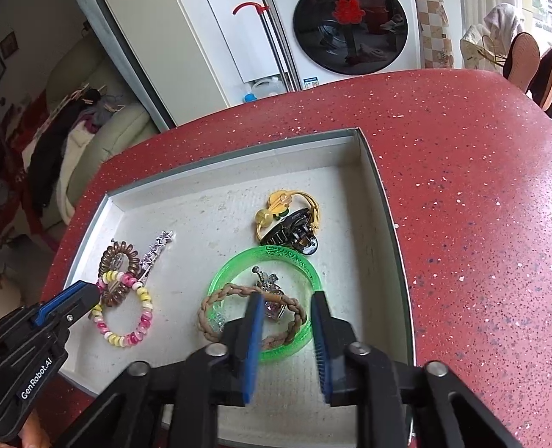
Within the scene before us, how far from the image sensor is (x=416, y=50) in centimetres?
85.6

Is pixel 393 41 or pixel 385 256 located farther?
pixel 393 41

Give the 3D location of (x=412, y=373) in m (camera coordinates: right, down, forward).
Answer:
(0.042, 0.046, 0.063)

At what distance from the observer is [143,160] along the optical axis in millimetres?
369

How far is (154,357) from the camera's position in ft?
0.52

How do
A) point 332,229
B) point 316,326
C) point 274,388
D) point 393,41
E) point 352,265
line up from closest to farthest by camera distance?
point 316,326 < point 274,388 < point 352,265 < point 332,229 < point 393,41

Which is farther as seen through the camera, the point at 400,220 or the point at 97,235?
the point at 97,235

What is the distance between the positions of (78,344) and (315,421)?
0.779 ft

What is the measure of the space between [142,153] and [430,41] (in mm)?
1275

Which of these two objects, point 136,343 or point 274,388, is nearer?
point 274,388

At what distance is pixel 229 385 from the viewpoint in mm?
63

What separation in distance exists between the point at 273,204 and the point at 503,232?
18.0 centimetres

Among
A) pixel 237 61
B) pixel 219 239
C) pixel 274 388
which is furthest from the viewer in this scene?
pixel 237 61

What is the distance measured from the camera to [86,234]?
0.771ft

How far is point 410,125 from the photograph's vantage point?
9.07 inches

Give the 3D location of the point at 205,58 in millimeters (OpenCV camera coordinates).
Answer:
(-255, -594, 771)

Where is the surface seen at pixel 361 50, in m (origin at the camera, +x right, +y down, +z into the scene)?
(0.365, -0.768, 0.916)

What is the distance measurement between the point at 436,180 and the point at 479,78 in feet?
0.87

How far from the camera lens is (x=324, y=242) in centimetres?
17.7

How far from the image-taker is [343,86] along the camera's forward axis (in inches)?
12.37

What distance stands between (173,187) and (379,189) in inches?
7.83

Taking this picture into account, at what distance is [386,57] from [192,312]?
1.23m

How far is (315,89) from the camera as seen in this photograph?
0.33 metres
